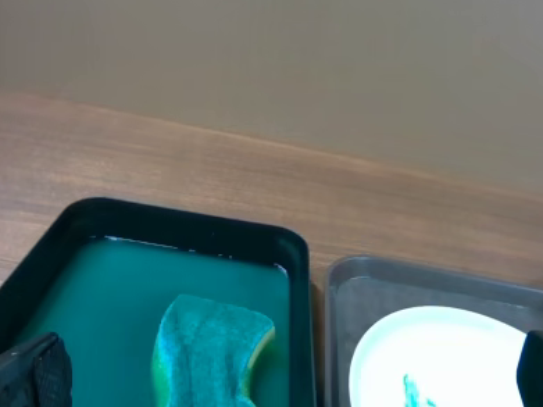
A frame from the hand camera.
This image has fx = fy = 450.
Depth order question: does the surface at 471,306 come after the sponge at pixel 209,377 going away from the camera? Yes.
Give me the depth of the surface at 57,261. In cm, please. 32.8 centimetres.
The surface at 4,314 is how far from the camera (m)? 0.270 metres.
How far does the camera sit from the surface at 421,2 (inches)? 19.8 inches.
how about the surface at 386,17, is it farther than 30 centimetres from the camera Yes.
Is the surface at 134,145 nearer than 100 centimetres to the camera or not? Yes.
